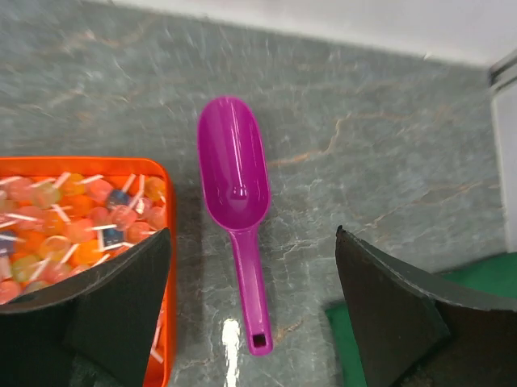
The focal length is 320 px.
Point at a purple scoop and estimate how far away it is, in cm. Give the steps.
Location: (232, 161)
Edges: (220, 97), (264, 355)
Size in pixels = √((264 - 220)² + (355 - 97)²) = 262 px
Physical size ≈ 22.9 cm
Depth = focal length · physical size / size in pixels = 320 · 22.9 / 262 = 28.0 cm
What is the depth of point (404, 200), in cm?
34.9
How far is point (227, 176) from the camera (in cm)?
29.6
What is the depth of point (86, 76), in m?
0.320
